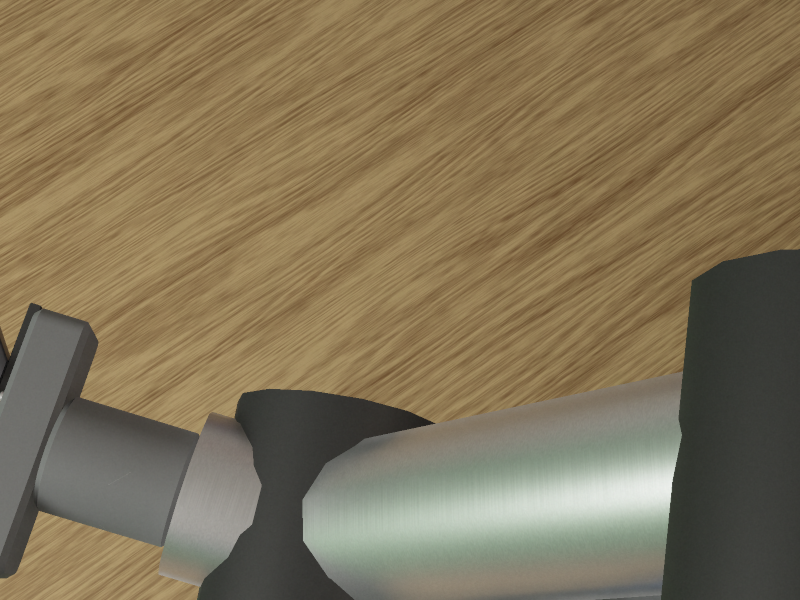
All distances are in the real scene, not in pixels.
<question>Please give distance of the spot at pixel (776, 101) from the spot at pixel (529, 468).</question>
<answer>roughly 1581 millimetres</answer>
<question>What's the camera depth reading for the spot at pixel (22, 465)?</question>
<answer>About 595 millimetres.</answer>
<question>Find the distance between the spot at pixel (600, 561) and the spot at pixel (347, 523).</question>
<answer>It's about 129 millimetres.</answer>
<question>Which sits in front relative to the camera, the spot at pixel (776, 101) or the spot at pixel (600, 561)?</question>
<answer>The spot at pixel (600, 561), it seems.</answer>
<question>How far do you reckon the spot at pixel (22, 465) is from the spot at pixel (646, 581)?</question>
<answer>About 300 millimetres.</answer>
